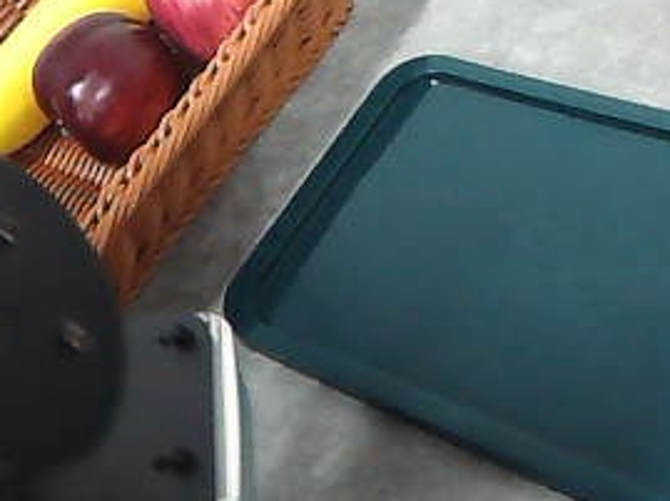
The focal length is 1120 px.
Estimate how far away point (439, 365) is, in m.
0.427
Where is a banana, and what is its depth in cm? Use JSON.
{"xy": [1, 115], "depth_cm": 51.9}
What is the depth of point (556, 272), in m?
0.432
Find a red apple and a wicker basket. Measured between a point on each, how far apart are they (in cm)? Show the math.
Red apple: at (105, 78), depth ≈ 48.7 cm
Wicker basket: at (133, 208), depth ≈ 45.1 cm
Difference across the image ≈ 6.4 cm
Depth difference = 48.7 − 45.1 = 3.6 cm
Straight-line distance = √(difference across the image² + depth difference²) = √(6.4² + 3.6²) = 7.3 cm
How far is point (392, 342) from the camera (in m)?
0.439
